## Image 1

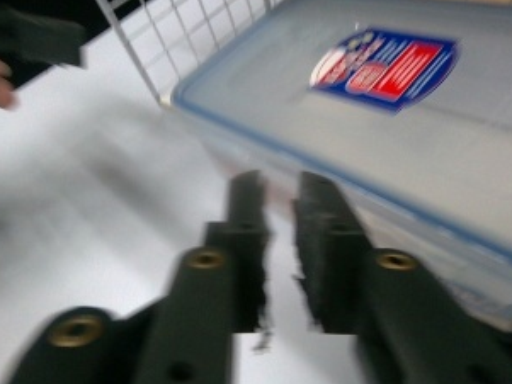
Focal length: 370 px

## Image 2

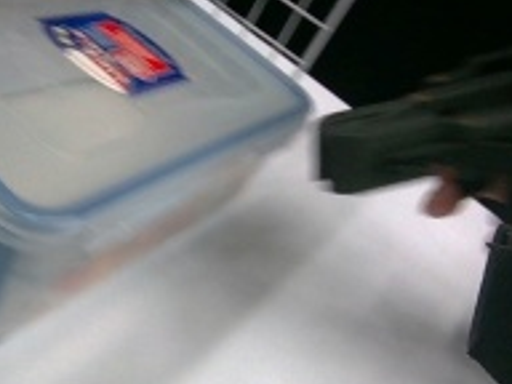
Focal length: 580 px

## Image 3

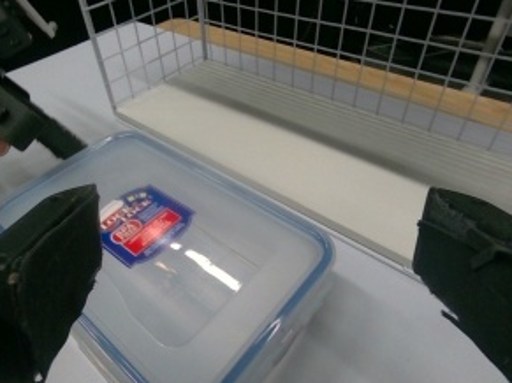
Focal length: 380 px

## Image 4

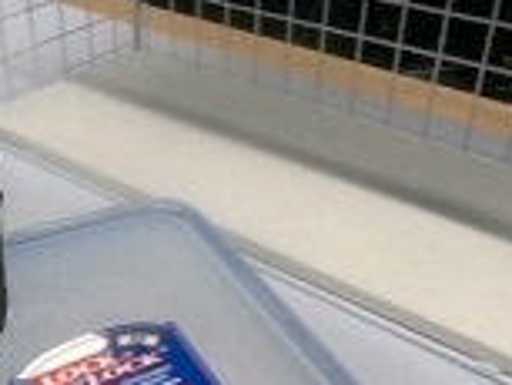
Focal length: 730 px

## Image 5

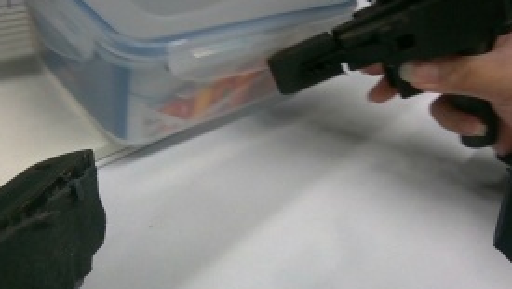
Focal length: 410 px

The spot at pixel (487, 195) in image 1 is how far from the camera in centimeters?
18.3 cm
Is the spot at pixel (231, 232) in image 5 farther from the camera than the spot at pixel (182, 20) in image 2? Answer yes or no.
no
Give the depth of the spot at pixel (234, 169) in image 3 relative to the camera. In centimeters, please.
34.1 cm
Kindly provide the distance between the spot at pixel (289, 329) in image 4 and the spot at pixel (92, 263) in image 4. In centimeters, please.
7.1 cm
